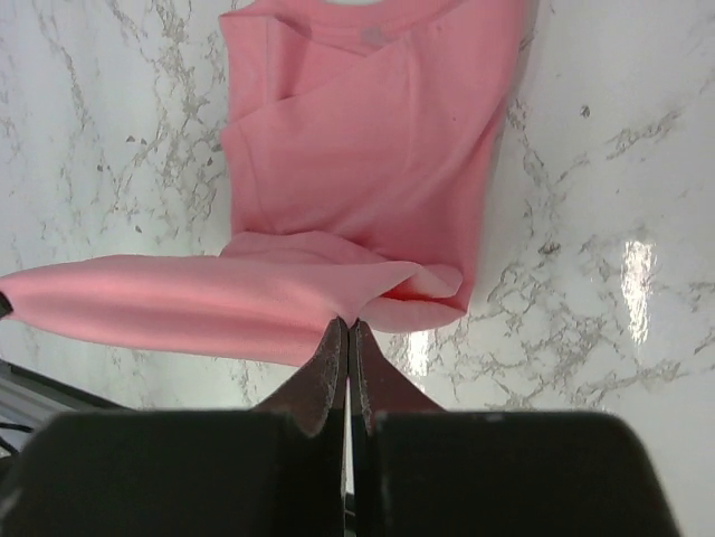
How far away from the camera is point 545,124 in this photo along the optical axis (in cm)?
26.5

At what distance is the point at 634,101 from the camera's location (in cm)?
24.2

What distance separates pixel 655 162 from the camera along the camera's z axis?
0.242m

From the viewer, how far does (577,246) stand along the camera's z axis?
10.54 inches

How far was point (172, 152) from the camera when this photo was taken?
417mm

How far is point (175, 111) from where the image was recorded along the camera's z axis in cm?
40.7

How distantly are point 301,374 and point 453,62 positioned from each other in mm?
257

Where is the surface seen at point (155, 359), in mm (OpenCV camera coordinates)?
(-220, 99, 479)

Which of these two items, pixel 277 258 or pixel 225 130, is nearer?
pixel 277 258

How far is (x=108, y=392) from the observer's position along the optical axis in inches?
21.01

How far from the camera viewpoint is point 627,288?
0.848 feet

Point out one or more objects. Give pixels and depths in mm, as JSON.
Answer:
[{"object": "cloth", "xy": [369, 145], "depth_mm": 321}]

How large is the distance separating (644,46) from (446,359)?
22.5 centimetres

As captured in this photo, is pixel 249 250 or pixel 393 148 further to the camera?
pixel 249 250

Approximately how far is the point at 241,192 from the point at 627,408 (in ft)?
1.080

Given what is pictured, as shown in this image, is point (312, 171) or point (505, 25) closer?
point (505, 25)

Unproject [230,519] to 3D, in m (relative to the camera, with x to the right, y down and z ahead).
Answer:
(-0.008, 0.017, 0.029)

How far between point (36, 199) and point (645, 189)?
63.9 centimetres
